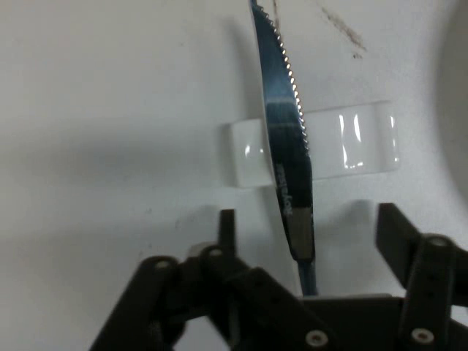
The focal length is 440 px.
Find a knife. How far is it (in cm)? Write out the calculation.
Pixel: (287, 140)
Endpoints: (270, 150), (307, 143)
Size in pixels = √((307 − 270)² + (150 − 143)²) = 38 px
Actual size ≈ 1.7 cm
Depth = focal length × actual size / size in pixels = 440 × 1.7 / 38 = 19.7 cm
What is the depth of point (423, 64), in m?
0.208
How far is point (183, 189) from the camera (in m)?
0.219
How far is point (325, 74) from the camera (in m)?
0.212
